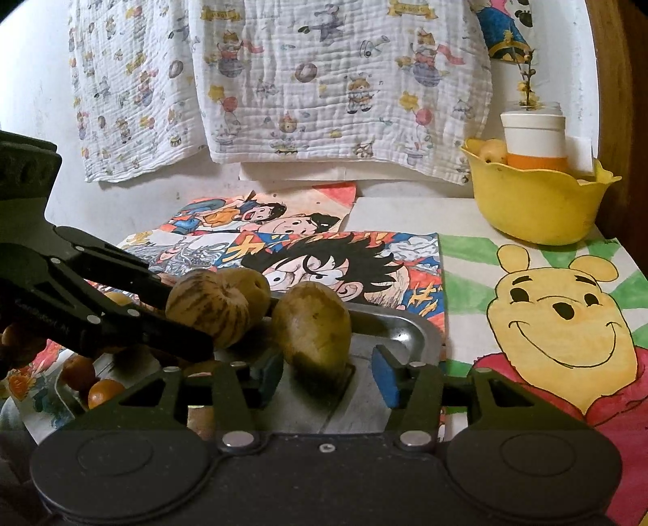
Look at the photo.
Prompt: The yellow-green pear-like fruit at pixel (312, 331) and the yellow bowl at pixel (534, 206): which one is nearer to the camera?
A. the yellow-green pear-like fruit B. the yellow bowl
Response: A

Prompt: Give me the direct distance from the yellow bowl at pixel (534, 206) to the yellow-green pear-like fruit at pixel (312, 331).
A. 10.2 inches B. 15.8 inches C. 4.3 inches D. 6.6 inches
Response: A

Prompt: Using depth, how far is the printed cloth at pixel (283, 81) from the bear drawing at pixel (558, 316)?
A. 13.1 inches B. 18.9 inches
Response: B

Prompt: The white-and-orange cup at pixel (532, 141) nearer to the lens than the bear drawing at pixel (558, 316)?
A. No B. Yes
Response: A

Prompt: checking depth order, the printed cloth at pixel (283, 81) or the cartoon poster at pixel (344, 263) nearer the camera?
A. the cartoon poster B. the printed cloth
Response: A

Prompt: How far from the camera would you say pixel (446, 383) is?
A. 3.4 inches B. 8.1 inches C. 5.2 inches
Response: A

